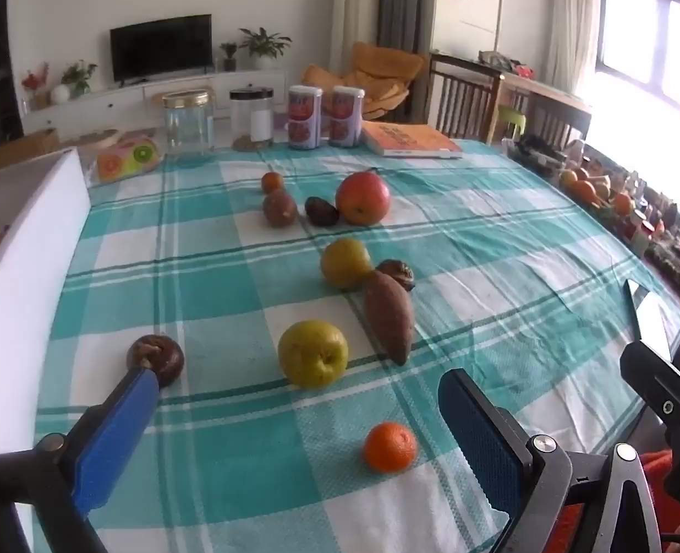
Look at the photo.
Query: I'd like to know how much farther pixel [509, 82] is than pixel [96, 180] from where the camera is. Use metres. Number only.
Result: 1.243
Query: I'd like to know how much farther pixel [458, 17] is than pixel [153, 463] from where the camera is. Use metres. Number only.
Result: 1.814
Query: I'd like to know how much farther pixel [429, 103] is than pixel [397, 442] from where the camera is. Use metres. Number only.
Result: 2.100
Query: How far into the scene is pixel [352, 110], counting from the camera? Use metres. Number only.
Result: 0.603
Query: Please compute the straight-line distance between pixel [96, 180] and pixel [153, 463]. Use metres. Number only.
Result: 0.493
